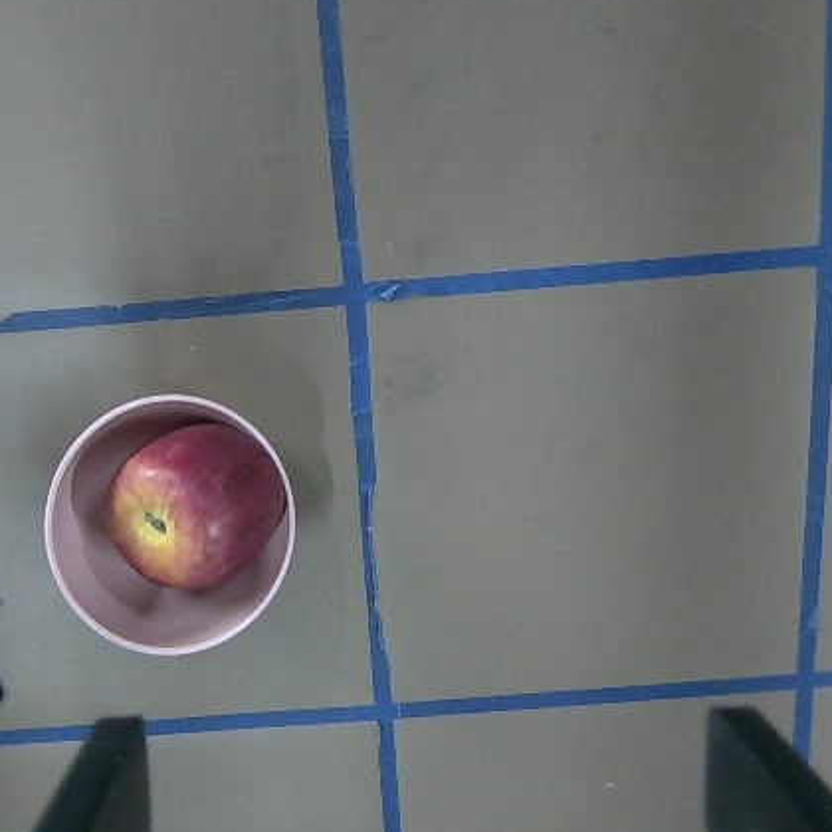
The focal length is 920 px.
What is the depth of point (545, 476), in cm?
48.4
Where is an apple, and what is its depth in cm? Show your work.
Location: (197, 500)
Endpoints: (119, 551), (272, 460)
Apparent size = √((272 - 119)² + (551 - 460)²) = 178 px
True size ≈ 8.6 cm
Distance = focal length · true size / apparent size = 920 · 8.6 / 178 = 44.4 cm
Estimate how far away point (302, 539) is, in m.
0.495
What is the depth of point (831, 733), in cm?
52.4
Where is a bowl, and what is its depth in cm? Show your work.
Location: (143, 617)
Endpoints: (169, 395), (169, 654)
Apparent size = 654 - 395 = 259 px
True size ≈ 12.7 cm
Distance = focal length · true size / apparent size = 920 · 12.7 / 259 = 45.1 cm
